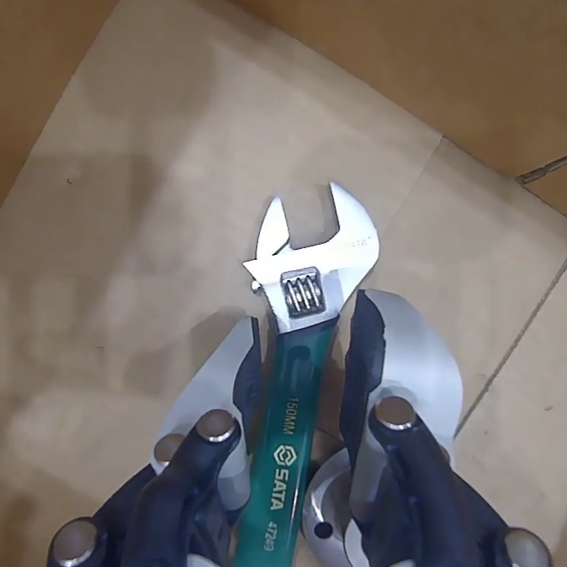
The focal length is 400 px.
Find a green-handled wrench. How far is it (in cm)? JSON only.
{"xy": [309, 284], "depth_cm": 13.0}
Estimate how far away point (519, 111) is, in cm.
10.6
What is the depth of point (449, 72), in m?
0.108
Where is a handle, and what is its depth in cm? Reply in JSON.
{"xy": [282, 460], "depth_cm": 13.0}
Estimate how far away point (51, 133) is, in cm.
12.9
